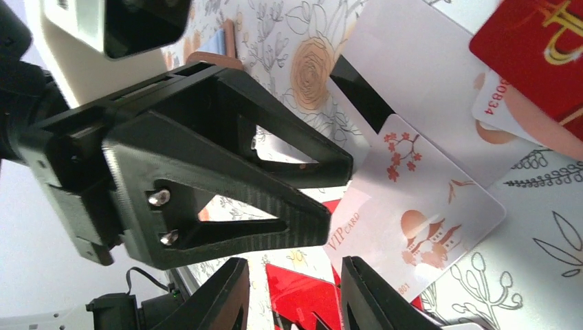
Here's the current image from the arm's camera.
Suppose the red VIP card seen at (527, 42) leans over sideways onto the white VIP card seen at (416, 212). Which side of the red VIP card seen at (527, 42) should be propped, right or left, camera's view?
A. right B. left
-> B. left
If the white VIP card seen at (416, 212) started tipping sideways toward the red VIP card seen at (527, 42), which side of the white VIP card seen at (416, 212), right or left as the camera sees it, would need a brace?
A. left B. right
-> B. right
